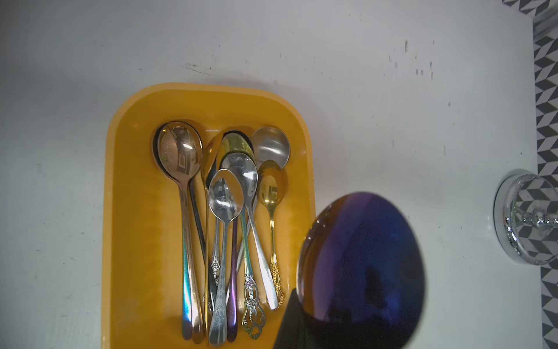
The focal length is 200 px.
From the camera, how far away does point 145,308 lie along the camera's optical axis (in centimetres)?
19.1

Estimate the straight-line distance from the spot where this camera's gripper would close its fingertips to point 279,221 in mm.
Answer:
150

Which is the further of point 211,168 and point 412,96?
point 412,96

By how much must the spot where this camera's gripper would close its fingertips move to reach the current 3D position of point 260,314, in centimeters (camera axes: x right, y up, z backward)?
(-3.8, -9.5, -13.3)

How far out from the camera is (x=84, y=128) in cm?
20.6

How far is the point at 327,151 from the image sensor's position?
0.904ft

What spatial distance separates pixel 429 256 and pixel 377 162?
159 millimetres

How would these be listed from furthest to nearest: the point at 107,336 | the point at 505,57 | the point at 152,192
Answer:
the point at 505,57
the point at 152,192
the point at 107,336

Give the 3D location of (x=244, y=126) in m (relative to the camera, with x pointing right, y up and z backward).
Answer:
(-0.051, 0.059, -0.226)

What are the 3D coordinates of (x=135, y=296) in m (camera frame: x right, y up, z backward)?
(-0.143, -0.101, -0.182)

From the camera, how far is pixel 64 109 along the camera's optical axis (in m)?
0.204

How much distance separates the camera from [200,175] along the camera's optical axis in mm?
224

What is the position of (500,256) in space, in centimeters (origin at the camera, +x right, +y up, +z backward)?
(37.1, -12.3, -34.0)

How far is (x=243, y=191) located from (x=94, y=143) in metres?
0.165

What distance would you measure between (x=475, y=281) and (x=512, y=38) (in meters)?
0.474

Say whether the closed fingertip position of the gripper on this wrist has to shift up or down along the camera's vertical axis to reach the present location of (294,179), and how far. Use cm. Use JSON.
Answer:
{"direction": "up", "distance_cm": 5.2}

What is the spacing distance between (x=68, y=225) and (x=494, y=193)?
2.004 feet

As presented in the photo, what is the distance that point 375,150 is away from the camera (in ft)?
0.971

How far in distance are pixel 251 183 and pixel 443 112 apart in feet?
1.156

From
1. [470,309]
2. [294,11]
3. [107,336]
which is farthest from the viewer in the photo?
[470,309]

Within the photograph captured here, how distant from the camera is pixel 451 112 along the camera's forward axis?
34.5 centimetres

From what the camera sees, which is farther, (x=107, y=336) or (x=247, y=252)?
(x=247, y=252)

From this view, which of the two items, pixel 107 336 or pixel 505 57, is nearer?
pixel 107 336

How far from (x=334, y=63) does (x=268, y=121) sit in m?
0.154

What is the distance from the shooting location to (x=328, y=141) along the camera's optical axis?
278 mm

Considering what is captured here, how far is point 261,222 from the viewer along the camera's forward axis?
0.785 ft

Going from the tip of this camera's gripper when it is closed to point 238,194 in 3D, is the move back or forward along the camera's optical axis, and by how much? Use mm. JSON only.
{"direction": "forward", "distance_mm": 113}
